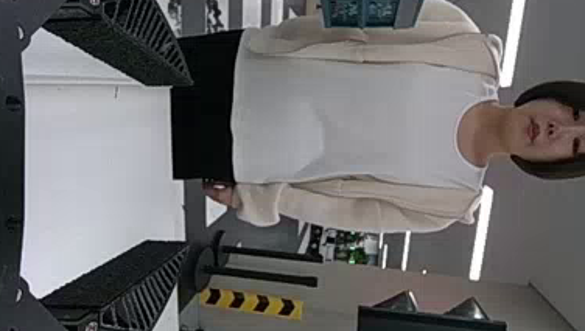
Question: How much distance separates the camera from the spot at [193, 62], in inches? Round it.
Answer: 32 inches

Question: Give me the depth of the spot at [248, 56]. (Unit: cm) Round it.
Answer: 78 centimeters

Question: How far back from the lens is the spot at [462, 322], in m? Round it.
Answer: 1.60 meters

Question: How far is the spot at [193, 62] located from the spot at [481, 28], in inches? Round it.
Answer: 197 inches

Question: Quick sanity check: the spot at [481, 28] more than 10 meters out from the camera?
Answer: no

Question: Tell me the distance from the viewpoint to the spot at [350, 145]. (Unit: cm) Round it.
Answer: 74 centimeters

